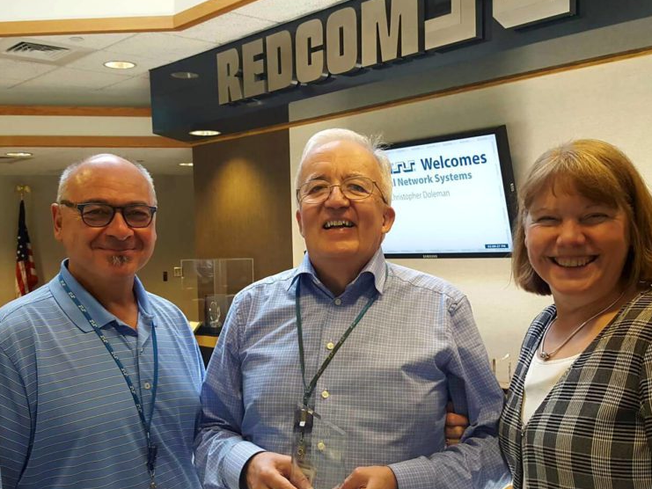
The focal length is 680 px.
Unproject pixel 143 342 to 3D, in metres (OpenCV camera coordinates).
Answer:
(-0.46, 0.25, 1.70)

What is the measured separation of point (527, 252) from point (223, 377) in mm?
781

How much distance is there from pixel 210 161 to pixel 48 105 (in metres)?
1.80

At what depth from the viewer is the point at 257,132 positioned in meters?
5.85

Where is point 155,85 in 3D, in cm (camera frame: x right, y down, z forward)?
(-144, -134, 571)

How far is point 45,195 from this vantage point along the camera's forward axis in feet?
33.3

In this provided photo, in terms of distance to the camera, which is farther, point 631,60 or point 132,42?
point 132,42

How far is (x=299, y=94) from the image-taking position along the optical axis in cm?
453

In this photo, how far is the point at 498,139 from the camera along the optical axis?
13.6ft

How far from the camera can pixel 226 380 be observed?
5.45 feet

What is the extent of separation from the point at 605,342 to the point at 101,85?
581 cm

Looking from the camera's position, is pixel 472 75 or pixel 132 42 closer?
pixel 472 75

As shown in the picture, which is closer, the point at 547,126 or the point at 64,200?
the point at 64,200

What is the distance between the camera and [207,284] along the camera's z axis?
6.12m

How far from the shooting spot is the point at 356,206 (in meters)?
1.57

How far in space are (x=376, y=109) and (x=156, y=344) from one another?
353 centimetres

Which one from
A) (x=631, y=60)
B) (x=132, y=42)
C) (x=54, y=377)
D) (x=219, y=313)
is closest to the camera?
(x=54, y=377)

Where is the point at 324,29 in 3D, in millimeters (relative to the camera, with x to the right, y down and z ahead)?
(-11, -1336, 4209)

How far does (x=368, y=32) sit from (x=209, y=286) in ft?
9.77

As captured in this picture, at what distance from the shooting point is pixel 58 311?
1.61 meters

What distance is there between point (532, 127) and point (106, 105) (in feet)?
14.8

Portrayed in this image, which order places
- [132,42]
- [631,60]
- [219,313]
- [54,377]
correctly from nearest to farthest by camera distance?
[54,377] < [631,60] < [132,42] < [219,313]

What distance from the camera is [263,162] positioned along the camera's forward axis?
5883 mm
